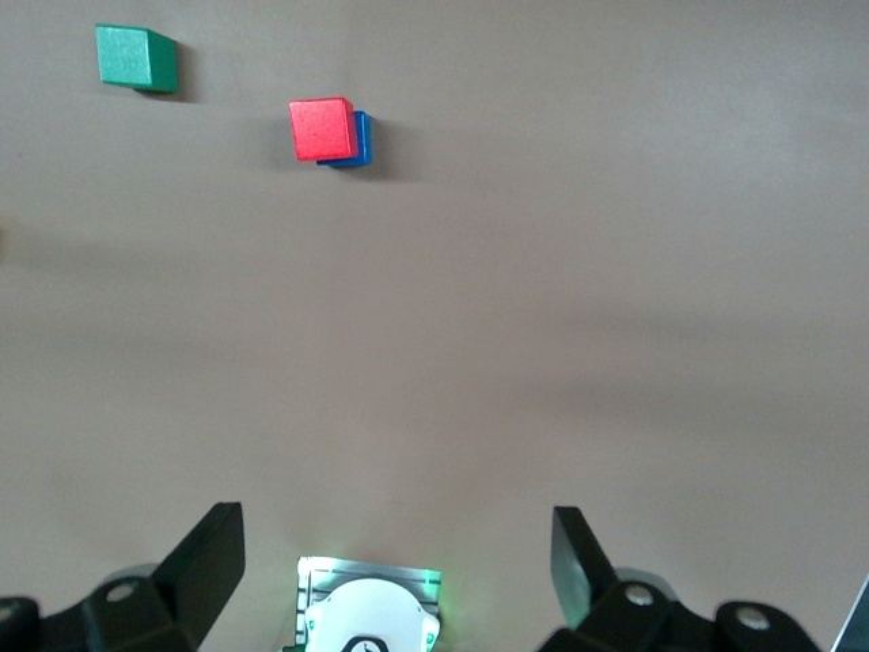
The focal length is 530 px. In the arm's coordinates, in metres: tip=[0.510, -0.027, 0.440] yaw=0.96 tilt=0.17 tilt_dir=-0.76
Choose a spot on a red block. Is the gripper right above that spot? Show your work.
Red block: at (323, 129)
Going straight down, the gripper lands at: (434, 270)
Offset right in the image ≈ -0.072 m
Offset up in the image ≈ 0.135 m
Image right, in the arm's axes = (cos(yaw), sin(yaw)) = (cos(0.96), sin(0.96)) = (0.574, 0.819)
Image up, in the arm's axes = (-sin(yaw), cos(yaw)) = (-0.819, 0.574)
Move = offset right × image right + offset up × image up = -0.072 × (0.574, 0.819) + 0.135 × (-0.819, 0.574) = (-0.152, 0.019) m
Goal = tip + move = (0.510, -0.027) + (-0.152, 0.019) = (0.358, -0.008) m
Distance to move = √((-0.152)² + 0.019²) = 0.153 m
Lined up (within 0.02 m)? 0.153 ≥ 0.02, so no
